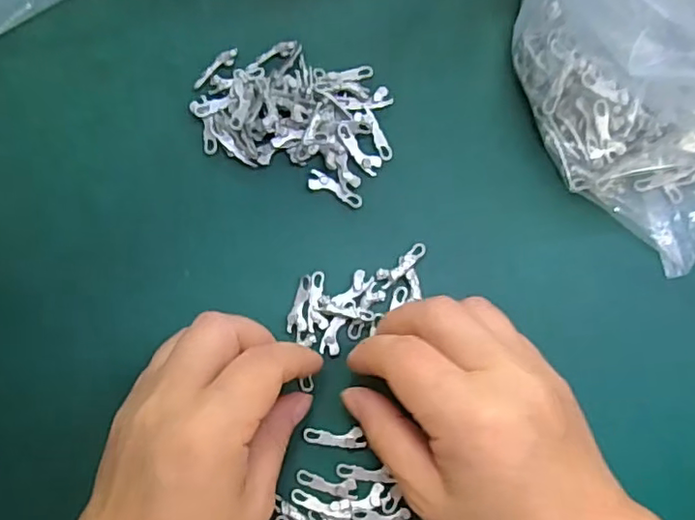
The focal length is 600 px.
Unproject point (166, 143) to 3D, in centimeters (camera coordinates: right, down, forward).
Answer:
(-8.8, -5.6, 29.4)

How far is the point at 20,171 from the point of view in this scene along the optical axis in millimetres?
288

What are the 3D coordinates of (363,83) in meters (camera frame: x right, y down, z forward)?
(0.007, -0.086, 0.305)

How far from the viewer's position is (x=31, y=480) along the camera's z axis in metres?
0.266

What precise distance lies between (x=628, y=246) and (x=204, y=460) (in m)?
0.225

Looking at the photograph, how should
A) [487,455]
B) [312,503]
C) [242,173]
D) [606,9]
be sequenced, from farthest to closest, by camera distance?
1. [242,173]
2. [312,503]
3. [606,9]
4. [487,455]

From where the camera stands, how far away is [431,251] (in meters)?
0.294

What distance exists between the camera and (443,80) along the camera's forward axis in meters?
0.309

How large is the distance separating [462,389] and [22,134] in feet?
0.790

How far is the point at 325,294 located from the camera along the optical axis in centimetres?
28.5

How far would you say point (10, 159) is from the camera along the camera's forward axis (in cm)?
28.9

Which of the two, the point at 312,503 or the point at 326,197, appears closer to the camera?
the point at 312,503

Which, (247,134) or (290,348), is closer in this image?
(290,348)

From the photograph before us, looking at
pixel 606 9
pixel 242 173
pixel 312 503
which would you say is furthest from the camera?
pixel 242 173

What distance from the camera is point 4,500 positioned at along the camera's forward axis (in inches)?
10.51

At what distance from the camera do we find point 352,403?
259 mm

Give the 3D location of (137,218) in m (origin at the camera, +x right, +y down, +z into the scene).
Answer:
(-0.100, -0.019, 0.283)

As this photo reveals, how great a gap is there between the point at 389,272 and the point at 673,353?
142 millimetres

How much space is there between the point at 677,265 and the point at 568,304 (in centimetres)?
5.6

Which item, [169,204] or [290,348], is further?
[169,204]

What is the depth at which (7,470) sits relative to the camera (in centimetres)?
26.6

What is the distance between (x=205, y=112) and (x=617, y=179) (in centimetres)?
20.0

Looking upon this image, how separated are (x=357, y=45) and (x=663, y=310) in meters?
0.199
